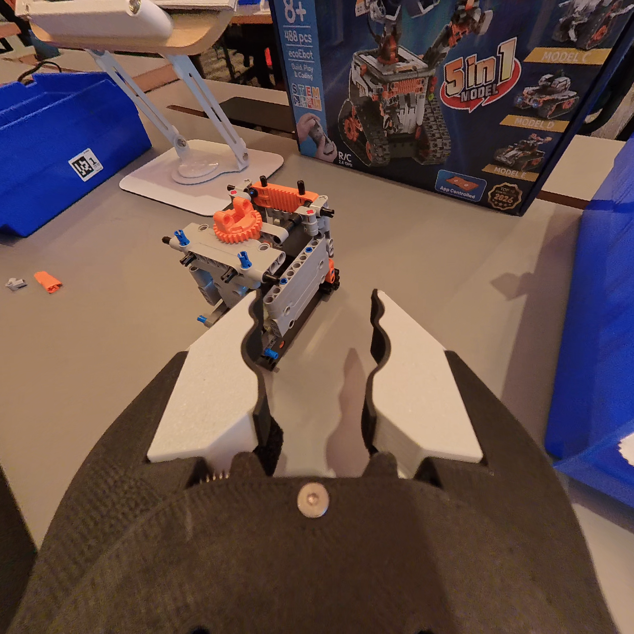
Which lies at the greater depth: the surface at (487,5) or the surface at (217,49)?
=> The surface at (217,49).
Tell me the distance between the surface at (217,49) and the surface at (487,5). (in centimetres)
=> 409.1 cm.
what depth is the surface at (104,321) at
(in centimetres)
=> 26.0 cm.
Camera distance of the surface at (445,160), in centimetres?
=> 28.9 cm.
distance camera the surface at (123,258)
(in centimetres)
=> 31.5 cm.
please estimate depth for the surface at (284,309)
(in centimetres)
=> 17.4 cm.
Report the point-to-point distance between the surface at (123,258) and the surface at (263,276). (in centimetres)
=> 27.1 cm.
